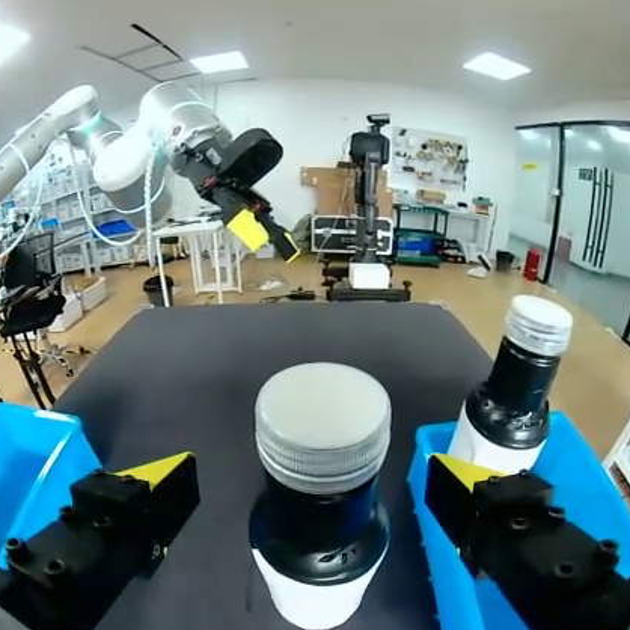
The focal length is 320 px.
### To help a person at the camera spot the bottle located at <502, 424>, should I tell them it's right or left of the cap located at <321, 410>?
right

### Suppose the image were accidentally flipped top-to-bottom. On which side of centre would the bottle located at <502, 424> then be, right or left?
right

